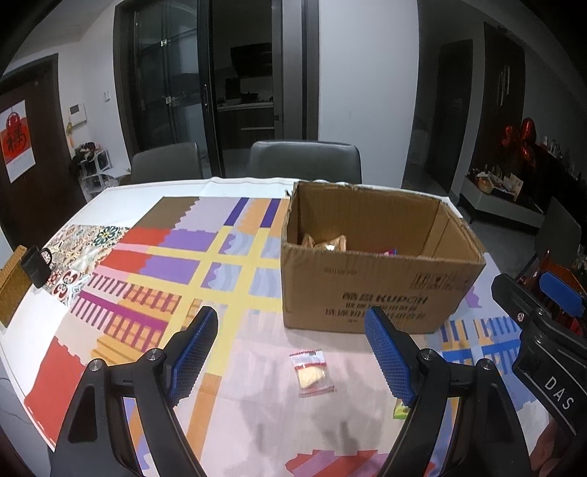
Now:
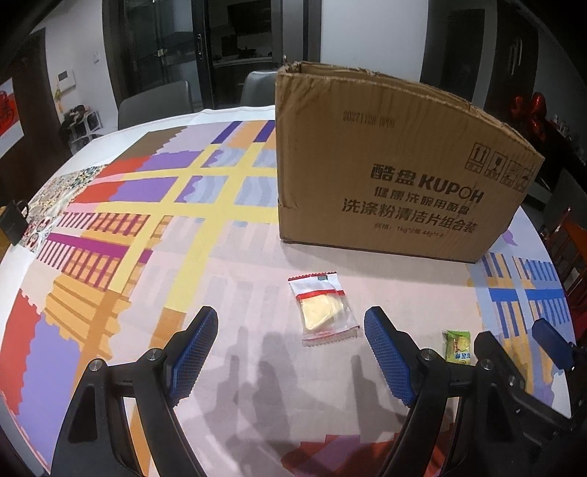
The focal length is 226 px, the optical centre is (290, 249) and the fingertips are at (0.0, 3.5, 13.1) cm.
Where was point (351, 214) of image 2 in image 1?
[331, 316]
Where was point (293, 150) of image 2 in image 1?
[292, 285]
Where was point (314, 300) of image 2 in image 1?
[305, 370]
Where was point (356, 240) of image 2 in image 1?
[336, 327]
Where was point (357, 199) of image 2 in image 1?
[334, 309]
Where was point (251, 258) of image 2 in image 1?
[264, 339]
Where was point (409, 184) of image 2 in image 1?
[369, 300]
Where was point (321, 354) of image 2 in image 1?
[310, 402]
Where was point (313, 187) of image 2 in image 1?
[305, 303]
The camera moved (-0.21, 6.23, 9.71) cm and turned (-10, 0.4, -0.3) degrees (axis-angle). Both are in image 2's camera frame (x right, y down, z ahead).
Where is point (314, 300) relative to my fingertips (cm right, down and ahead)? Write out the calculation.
Match in image 1: (305, 370)
Lens distortion: too large to triangulate
Estimated depth ≈ 16.9 cm
Right of the camera = (x - centre x) · depth / focal length = (314 - 290) · 16.9 / 226 = 1.8 cm
Down from the camera = (y - centre y) · depth / focal length = (300 - 249) · 16.9 / 226 = 3.8 cm
From the fingertips = (right, down, depth) - fingertips = (1.8, 3.8, 16.9) - (0.0, 3.5, 13.1) = (1.8, 0.3, 3.8) cm
Would the fingertips close on that exact spot? no
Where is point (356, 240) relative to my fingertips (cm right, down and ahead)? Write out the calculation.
Match in image 1: (336, 327)
Lens distortion: too large to triangulate
Estimated depth ≈ 20.0 cm
Right of the camera ≈ 6.0 cm
Down from the camera ≈ -0.8 cm
From the fingertips = (right, down, depth) - fingertips = (6.0, -0.8, 20.0) - (0.0, 3.5, 13.1) = (6.0, -4.3, 6.9) cm
Would the fingertips close on that exact spot? no
